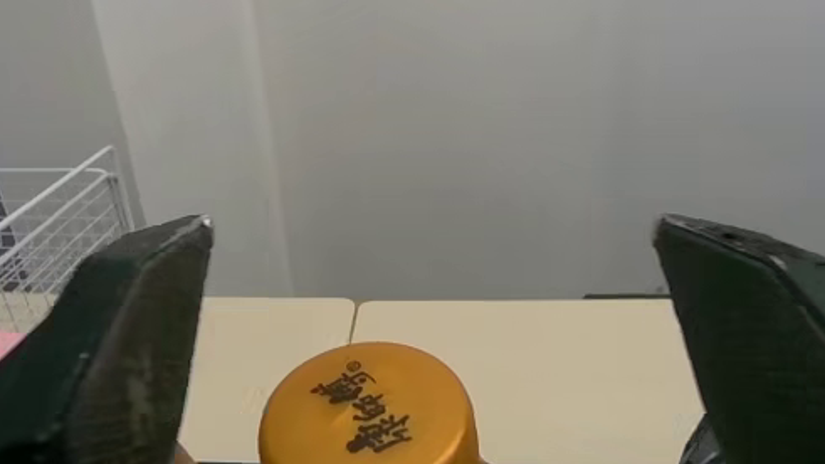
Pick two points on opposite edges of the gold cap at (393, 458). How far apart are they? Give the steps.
Real span ~ 2.7 cm
Endpoints: (261, 458), (479, 458)
Span in pixels = 479 - 261 = 218 px
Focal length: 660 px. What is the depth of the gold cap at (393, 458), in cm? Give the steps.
Distance = focal length * real span / span in pixels = 660 * 2.7 / 218 = 8.2 cm
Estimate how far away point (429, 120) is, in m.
0.835
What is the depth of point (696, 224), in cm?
9.3
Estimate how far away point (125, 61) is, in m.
0.695
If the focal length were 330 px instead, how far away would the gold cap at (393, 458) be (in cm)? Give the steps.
Distance = focal length * real span / span in pixels = 330 * 2.7 / 218 = 4.1 cm
